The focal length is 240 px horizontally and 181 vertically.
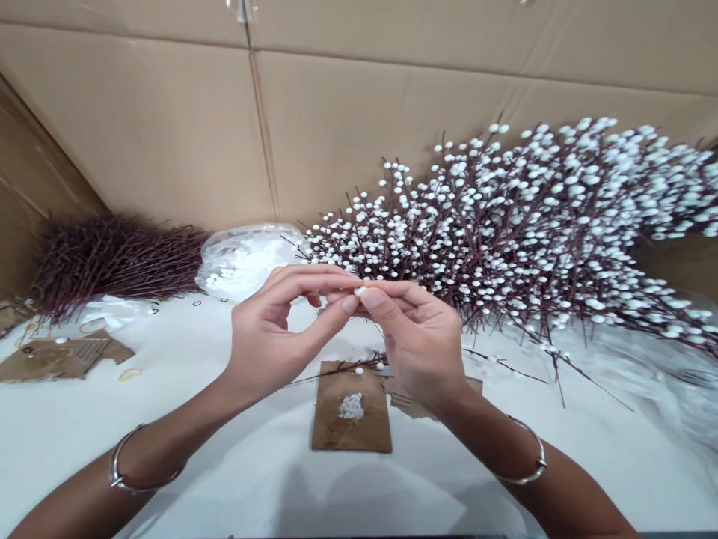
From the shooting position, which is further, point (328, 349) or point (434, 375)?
point (328, 349)

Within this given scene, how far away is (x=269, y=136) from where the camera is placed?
391mm

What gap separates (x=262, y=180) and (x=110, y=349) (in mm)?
451

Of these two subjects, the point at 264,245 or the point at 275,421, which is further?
the point at 264,245

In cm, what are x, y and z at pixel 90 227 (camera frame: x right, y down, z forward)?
(-47.8, -9.9, 39.3)

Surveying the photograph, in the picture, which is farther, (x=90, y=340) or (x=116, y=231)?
(x=116, y=231)

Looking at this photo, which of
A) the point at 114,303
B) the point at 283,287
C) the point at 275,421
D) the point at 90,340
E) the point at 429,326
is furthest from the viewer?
the point at 114,303

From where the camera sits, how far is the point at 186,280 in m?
0.451

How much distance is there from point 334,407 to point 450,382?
0.752ft

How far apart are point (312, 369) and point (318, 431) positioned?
0.094 m

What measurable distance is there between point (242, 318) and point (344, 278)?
0.234 feet

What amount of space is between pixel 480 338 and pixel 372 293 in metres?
0.379

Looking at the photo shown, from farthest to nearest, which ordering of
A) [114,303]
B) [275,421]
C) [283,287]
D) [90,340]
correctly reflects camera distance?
1. [114,303]
2. [90,340]
3. [275,421]
4. [283,287]

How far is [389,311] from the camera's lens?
16.3 cm

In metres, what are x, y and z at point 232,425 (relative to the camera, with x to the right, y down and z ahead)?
(-0.158, 0.258, 0.276)

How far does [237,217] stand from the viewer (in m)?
0.509

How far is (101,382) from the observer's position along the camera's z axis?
29.4 cm

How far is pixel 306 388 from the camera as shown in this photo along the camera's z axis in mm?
320

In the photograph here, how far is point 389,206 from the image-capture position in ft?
1.414

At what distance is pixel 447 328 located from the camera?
0.556 ft

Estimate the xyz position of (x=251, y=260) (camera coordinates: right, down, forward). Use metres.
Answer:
(-0.216, -0.022, 0.461)

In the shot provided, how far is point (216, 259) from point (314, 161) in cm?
30.6

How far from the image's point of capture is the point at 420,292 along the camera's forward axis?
18.3 cm
